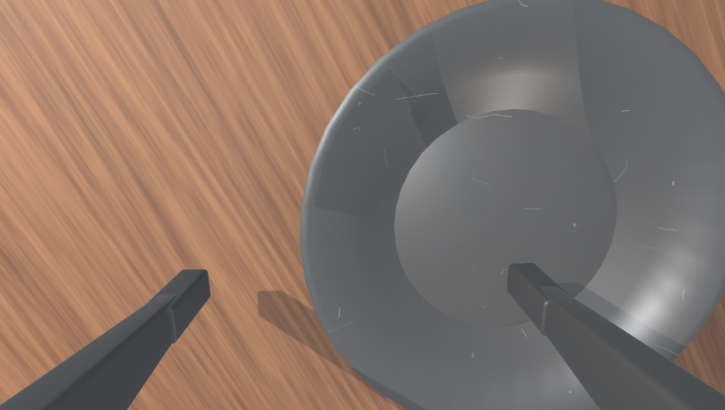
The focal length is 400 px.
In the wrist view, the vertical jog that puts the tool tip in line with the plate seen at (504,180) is 33 millimeters up.
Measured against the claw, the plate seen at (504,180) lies right.
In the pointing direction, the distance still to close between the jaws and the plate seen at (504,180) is 16 millimeters.
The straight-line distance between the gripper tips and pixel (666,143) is 119 millimeters.
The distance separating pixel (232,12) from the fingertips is 104 millimeters.
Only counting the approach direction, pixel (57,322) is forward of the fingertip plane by 15 millimeters.
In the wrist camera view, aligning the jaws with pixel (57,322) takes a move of 121 millimeters to the left and 24 millimeters down.
